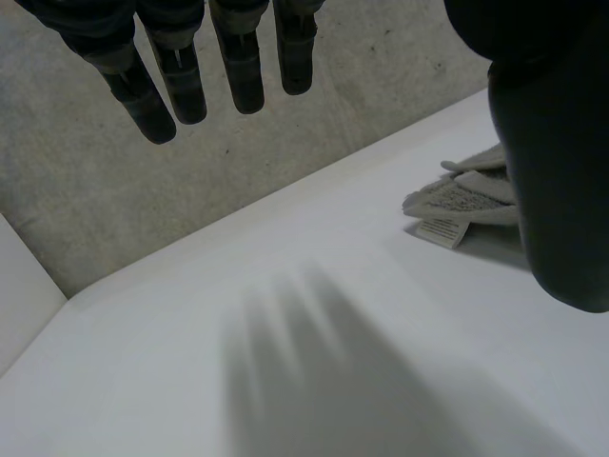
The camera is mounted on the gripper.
the surface at (85, 135) depth	58.3 cm
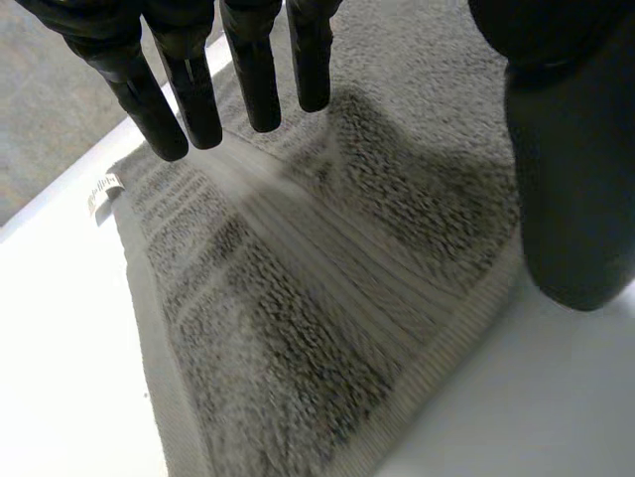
the surface at (17, 209) depth	62.5 cm
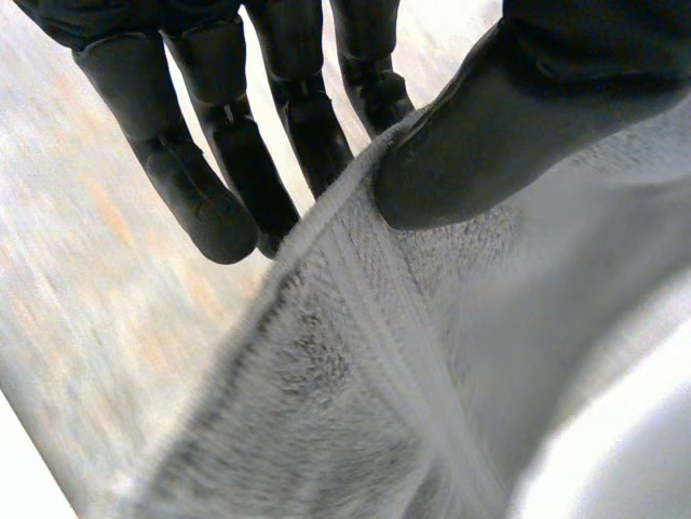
the surface at (424, 21) depth	65.0 cm
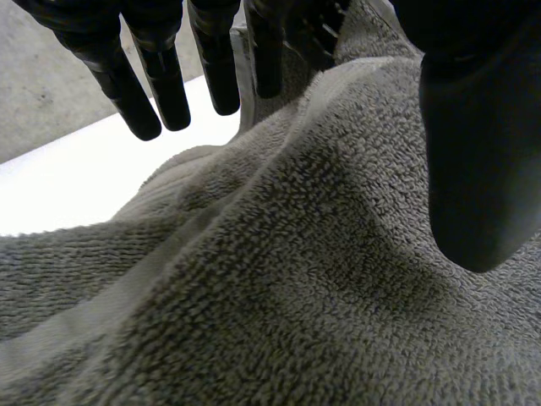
the surface at (11, 89) depth	57.0 cm
